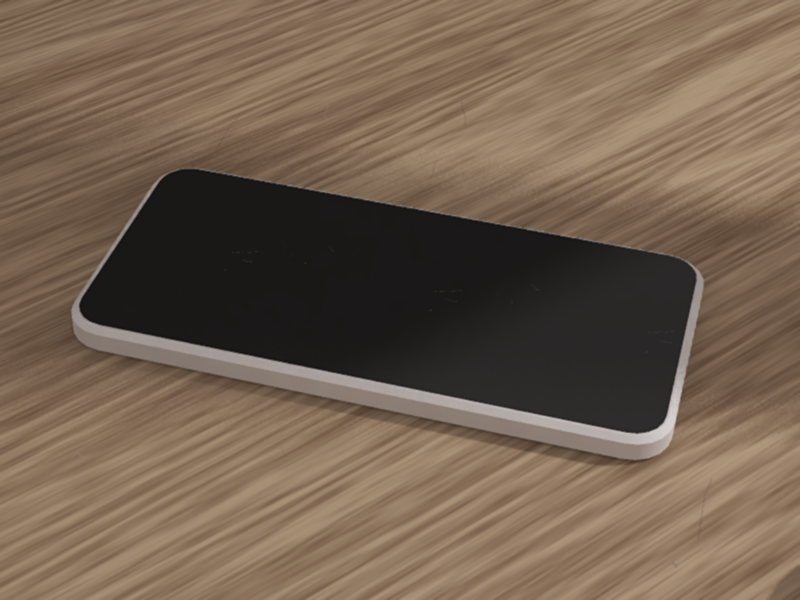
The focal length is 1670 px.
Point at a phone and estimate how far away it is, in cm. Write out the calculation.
Position in the image: (400, 310)
Endpoints: (112, 246), (686, 365)
Size in pixels = sqrt((686 - 112)^2 + (365 - 246)^2) = 586 px
True size ≈ 15.1 cm
Distance = focal length * true size / size in pixels = 1670 * 15.1 / 586 = 43.0 cm
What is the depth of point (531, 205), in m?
0.468
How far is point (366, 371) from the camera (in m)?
0.401
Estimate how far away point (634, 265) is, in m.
0.435
